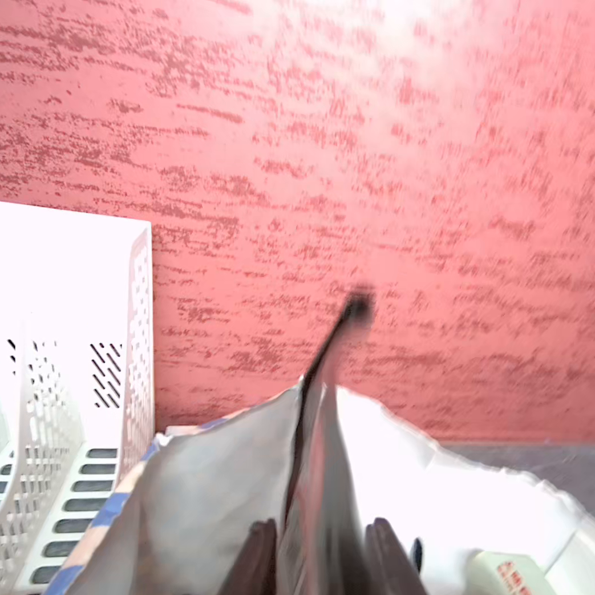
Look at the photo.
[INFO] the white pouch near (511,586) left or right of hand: right
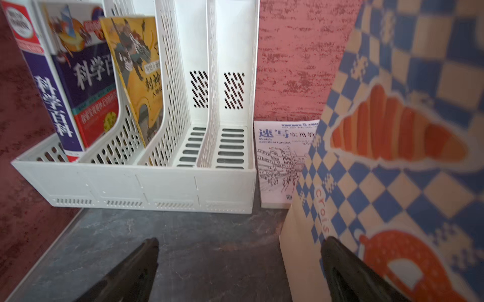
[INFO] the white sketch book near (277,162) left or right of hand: right
